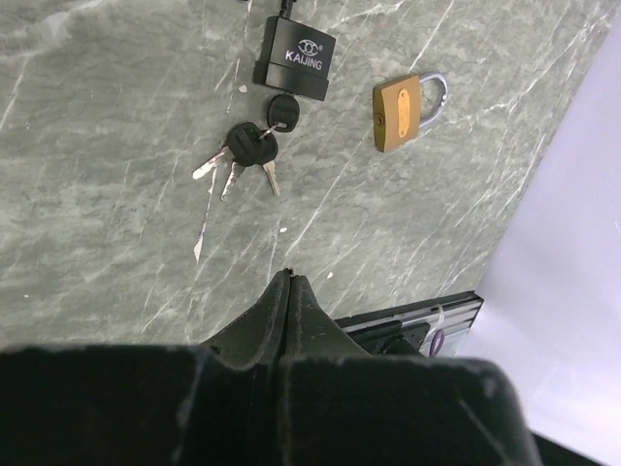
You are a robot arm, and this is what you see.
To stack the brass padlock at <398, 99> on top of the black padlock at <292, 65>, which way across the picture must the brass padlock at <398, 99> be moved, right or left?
left

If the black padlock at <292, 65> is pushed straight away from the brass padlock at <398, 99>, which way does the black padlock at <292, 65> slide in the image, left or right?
left

